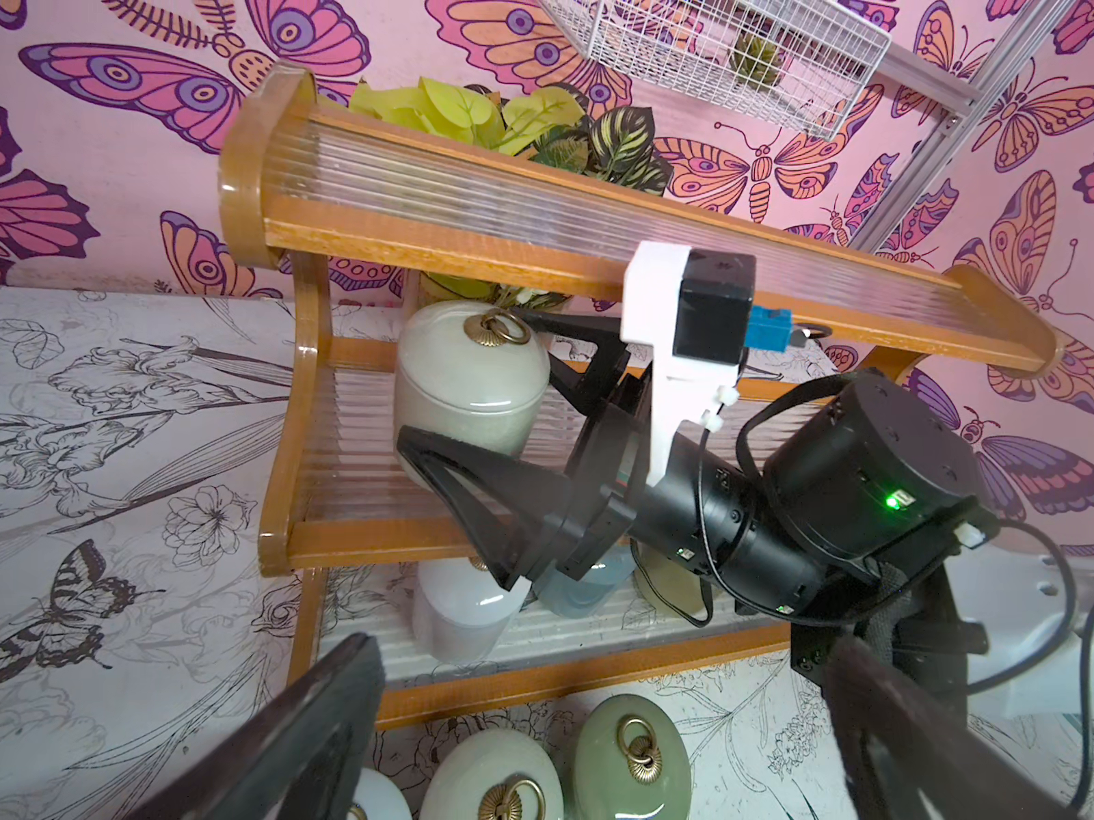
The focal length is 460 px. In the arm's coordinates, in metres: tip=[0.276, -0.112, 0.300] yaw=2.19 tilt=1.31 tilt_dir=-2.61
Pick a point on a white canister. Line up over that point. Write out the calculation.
White canister: pixel (461, 611)
Where the gripper would land: below the image
Offset right in the image ≈ -0.026 m
Offset up in the image ≈ 0.087 m
Image right, in the arm's axes = (cos(yaw), sin(yaw)) = (cos(2.19), sin(2.19)) = (-0.580, 0.814)
Image up, in the arm's axes = (-sin(yaw), cos(yaw)) = (-0.814, -0.580)
Move = offset right × image right + offset up × image up = -0.026 × (-0.580, 0.814) + 0.087 × (-0.814, -0.580) = (-0.056, -0.072) m
Goal = tip + move = (0.276, -0.112) + (-0.056, -0.072) = (0.220, -0.184) m
Distance to move = √((-0.056)² + (-0.072)²) = 0.091 m
Lined up to begin with (within 0.02 m)? 0.091 ≥ 0.02, so no
